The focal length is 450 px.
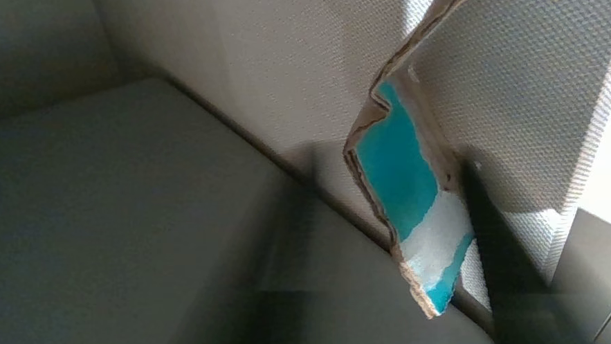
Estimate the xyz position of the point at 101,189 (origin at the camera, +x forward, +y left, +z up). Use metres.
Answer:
(0.272, 0.117, -0.011)

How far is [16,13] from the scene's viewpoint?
0.437 meters

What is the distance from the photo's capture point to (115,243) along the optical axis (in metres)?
0.241

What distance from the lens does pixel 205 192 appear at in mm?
266

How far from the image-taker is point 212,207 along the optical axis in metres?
0.258

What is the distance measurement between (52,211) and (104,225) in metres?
0.036

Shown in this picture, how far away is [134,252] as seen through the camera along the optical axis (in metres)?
0.237

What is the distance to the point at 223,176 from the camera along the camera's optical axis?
277mm

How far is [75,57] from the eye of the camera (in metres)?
0.476

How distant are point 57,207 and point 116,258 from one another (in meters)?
0.058

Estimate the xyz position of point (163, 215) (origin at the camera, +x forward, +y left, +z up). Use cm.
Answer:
(25.3, 7.6, -2.4)

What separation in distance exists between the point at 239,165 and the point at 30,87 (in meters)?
0.299

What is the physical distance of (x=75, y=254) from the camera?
0.239 metres

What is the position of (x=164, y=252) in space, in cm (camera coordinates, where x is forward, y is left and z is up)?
(23.6, 7.1, -4.1)

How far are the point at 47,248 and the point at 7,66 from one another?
286 mm

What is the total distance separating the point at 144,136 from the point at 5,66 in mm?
226

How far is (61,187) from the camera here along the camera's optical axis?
280mm
